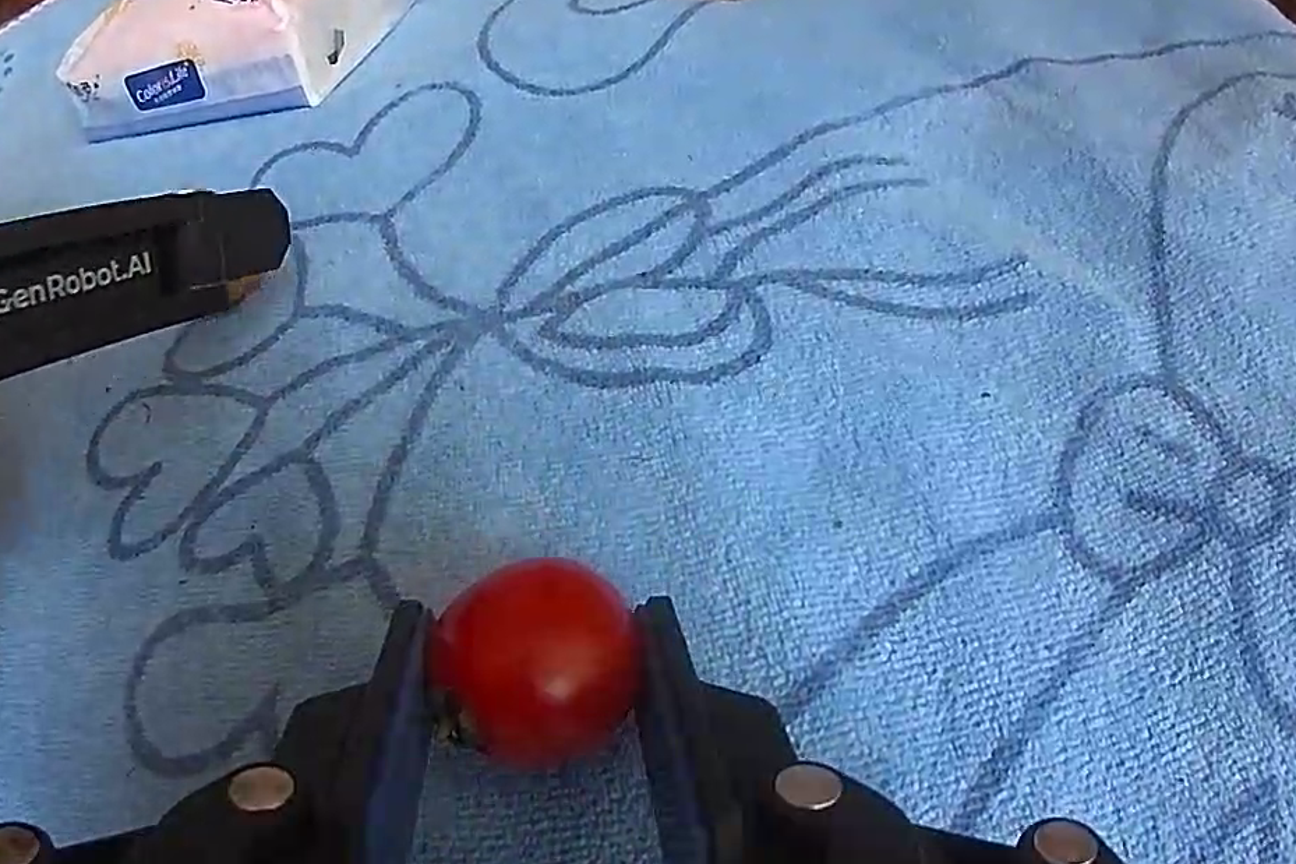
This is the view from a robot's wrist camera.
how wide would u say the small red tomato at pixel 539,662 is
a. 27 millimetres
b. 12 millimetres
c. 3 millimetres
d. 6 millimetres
a.
